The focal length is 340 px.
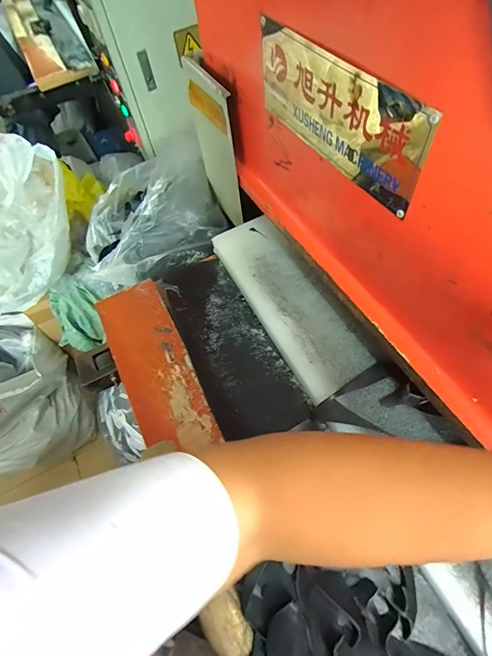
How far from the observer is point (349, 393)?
0.47m

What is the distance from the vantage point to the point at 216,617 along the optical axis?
0.34 meters

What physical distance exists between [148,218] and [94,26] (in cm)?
49.6

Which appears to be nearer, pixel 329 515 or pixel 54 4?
pixel 329 515

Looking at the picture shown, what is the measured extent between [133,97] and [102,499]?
1.10 meters

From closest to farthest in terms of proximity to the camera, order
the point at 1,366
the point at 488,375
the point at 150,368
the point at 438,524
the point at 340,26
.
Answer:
the point at 438,524, the point at 340,26, the point at 488,375, the point at 150,368, the point at 1,366

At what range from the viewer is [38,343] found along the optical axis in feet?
4.11

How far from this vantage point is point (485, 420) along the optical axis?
1.203 feet

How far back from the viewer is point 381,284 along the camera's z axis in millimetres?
425

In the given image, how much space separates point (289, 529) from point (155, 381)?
1.192 feet

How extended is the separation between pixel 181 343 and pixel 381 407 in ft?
1.03

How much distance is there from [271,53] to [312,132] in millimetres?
107

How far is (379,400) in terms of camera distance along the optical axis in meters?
0.47

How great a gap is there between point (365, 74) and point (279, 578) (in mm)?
513

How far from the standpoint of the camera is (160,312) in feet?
1.95

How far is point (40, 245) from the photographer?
0.96 metres

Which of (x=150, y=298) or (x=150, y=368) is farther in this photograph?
(x=150, y=298)

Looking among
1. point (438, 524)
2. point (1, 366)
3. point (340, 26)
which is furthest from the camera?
point (1, 366)

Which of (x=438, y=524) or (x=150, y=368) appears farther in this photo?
(x=150, y=368)

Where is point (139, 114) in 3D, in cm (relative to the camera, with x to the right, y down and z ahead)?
(-31.2, -62.3, 100.4)

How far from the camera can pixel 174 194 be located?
74.5 cm

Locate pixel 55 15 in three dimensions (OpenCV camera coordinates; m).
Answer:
(-0.866, -1.421, 1.561)

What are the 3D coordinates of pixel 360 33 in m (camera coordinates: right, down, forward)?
(0.097, -0.250, 0.291)
